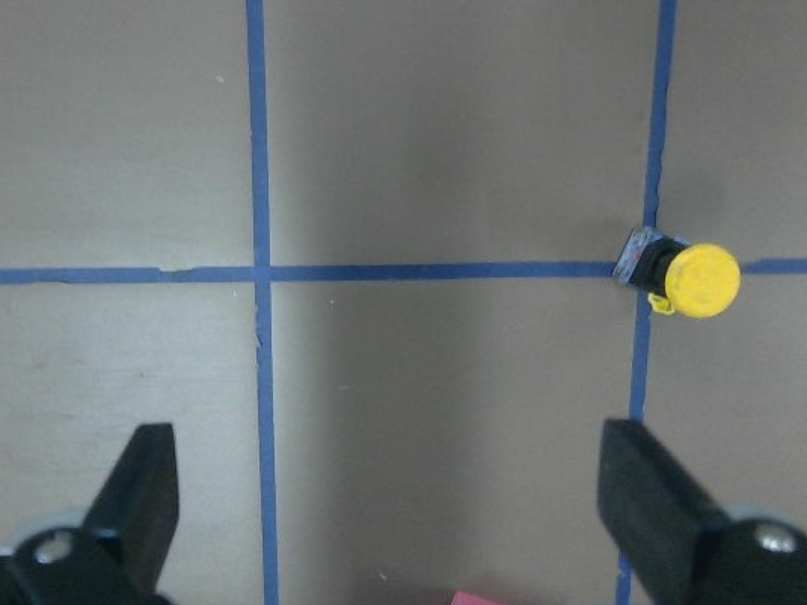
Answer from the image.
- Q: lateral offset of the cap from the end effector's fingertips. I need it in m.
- right: 0.173 m
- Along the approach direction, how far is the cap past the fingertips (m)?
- 0.208 m
